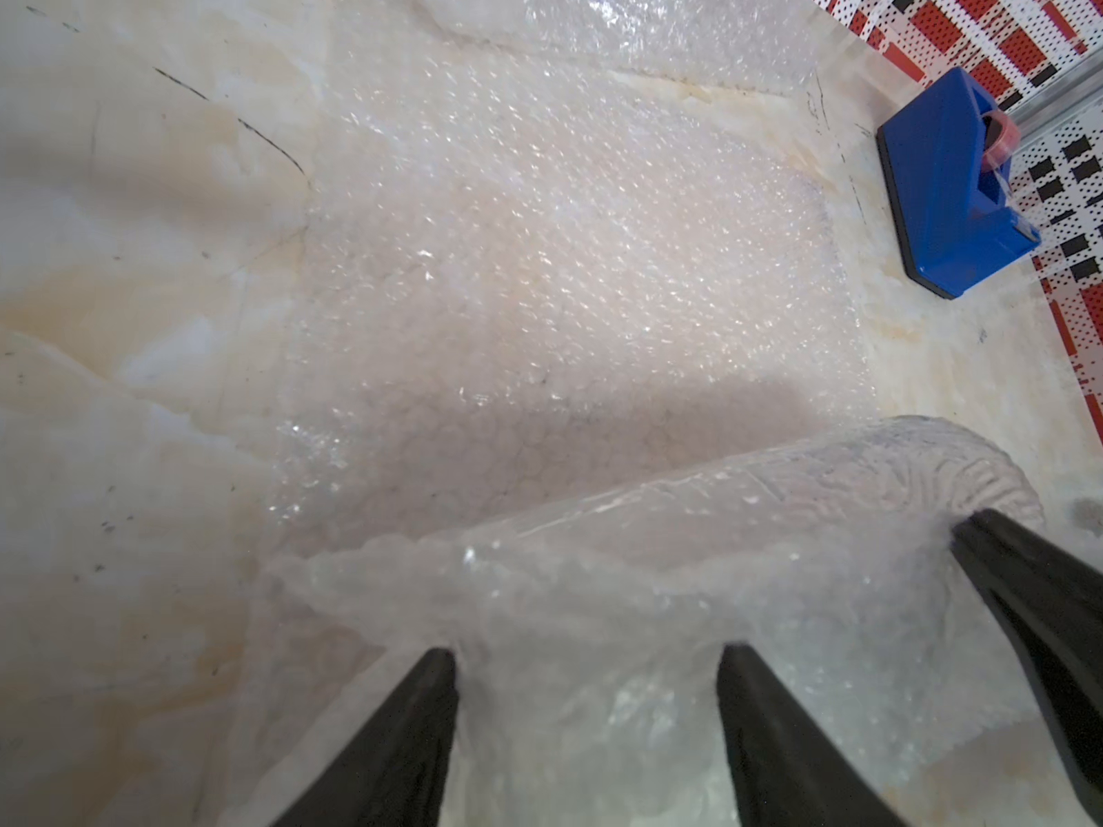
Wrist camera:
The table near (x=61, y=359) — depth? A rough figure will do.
114 millimeters
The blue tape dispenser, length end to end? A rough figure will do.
158 millimeters
